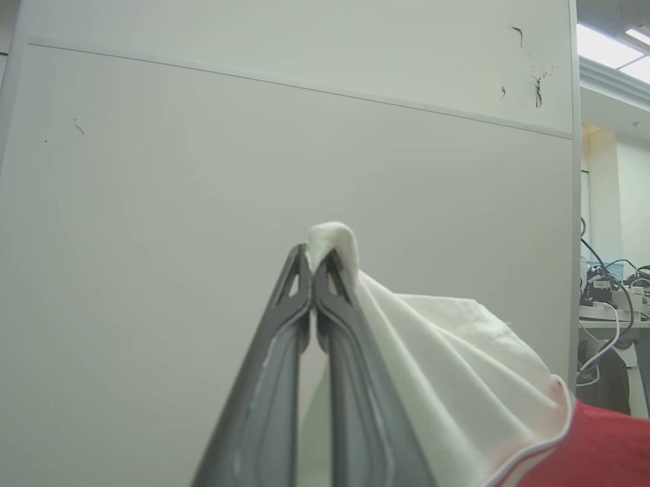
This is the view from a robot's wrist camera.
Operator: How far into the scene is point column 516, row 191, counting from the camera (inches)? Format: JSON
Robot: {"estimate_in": 26.8}
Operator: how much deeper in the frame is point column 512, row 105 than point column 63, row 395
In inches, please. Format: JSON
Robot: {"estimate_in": 8.4}
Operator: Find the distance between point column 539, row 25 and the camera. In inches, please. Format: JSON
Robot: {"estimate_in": 28.2}
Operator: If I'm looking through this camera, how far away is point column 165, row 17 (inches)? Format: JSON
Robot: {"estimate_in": 20.1}
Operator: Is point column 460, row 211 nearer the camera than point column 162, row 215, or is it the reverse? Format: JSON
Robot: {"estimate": "point column 162, row 215"}
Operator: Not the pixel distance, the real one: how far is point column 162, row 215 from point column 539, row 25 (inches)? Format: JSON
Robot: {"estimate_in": 34.4}
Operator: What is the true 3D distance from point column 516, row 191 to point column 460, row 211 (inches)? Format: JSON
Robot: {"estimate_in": 5.4}
